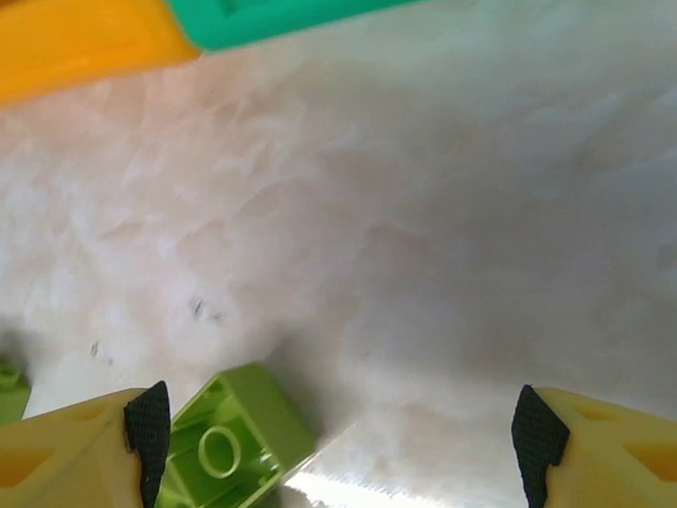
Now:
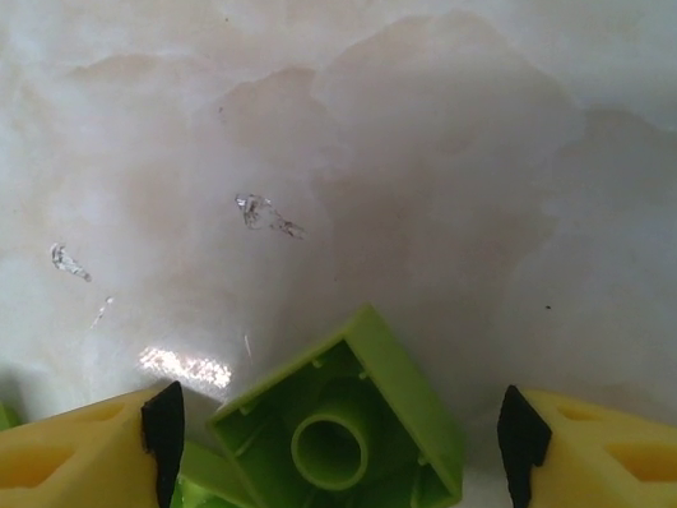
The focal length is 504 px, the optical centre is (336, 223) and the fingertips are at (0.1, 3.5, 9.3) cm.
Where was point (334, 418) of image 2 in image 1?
[219, 428]
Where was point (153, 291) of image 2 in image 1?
[147, 366]
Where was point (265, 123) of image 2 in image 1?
[202, 254]
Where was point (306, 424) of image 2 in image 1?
[207, 434]
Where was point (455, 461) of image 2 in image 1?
[294, 456]
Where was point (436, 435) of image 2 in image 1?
[280, 437]
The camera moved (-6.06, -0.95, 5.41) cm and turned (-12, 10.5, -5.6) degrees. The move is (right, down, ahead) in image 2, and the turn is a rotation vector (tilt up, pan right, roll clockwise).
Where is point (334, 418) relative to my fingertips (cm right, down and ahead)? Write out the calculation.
In image 1: (219, 428)
Lens distortion: small
Without the rotation = (219, 428) rotated by (12, -10.5, 5.6) degrees = (111, 305)
Shift in x = 111 − 334 = -223 px
Pixels from centre = 111 − 336 = -225 px
Depth = (focal length × move right − pixels from centre × move ahead) ÷ shift = (504 × (-6.06) − (-225) × 5.41) ÷ (-223) = (-3054.24 − (-1217.25)) ÷ (-223) = -1836.99 ÷ (-223) = 8.2 cm
Right of the camera = (x − centre x) × depth ÷ focal length = (334 − 336) × 8.2 ÷ 504 = 0.0 cm
Down from the camera = (y − centre y) × depth ÷ focal length = (418 − 223) × 8.2 ÷ 504 = 3.2 cm
Offset = (right, down, depth) − fingertips = (0.0, 3.2, 8.2) − (0.1, 3.5, 9.3) = (-0.1, -0.3, -1.1) cm
Between the fingers? yes
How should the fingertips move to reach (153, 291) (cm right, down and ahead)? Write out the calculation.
In image 1: (147, 366)
Lens distortion: small
Without the rotation = (147, 366) rotated by (12, -10.5, 5.6) degrees = (32, 240)
Shift in x = 32 − 153 = -121 px
Pixels from centre = 32 − 336 = -304 px
Depth = (focal length × move right − pixels from centre × move ahead) ÷ shift = (504 × (-6.06) − (-304) × 5.41) ÷ (-121) = (-3054.24 − (-1644.64)) ÷ (-121) = -1409.6 ÷ (-121) = 11.6 cm
Right of the camera = (x − centre x) × depth ÷ focal length = (153 − 336) × 11.6 ÷ 504 = -4.2 cm
Down from the camera = (y − centre y) × depth ÷ focal length = (291 − 223) × 11.6 ÷ 504 = 1.6 cm
Offset = (right, down, depth) − fingertips = (-4.2, 1.6, 11.6) − (0.1, 3.5, 9.3) = (-4.3, -1.9, 2.3) cm
Between the fingers? no
